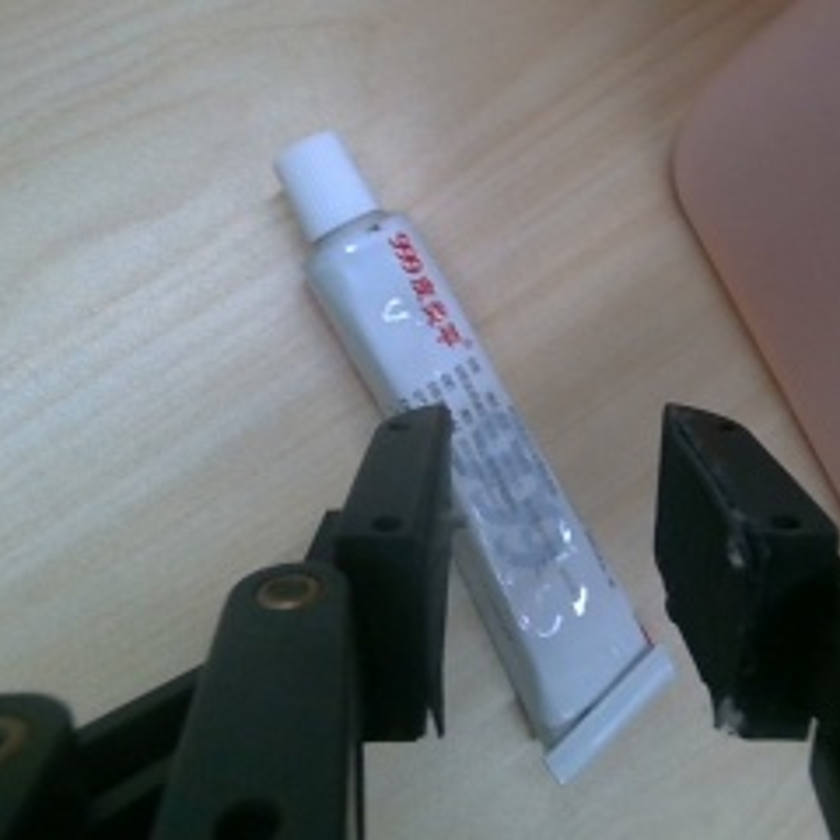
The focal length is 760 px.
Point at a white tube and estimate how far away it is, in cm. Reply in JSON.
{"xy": [589, 670], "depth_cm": 15.2}
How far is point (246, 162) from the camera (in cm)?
14.3
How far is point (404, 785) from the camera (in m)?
0.153
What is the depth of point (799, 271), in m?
0.141
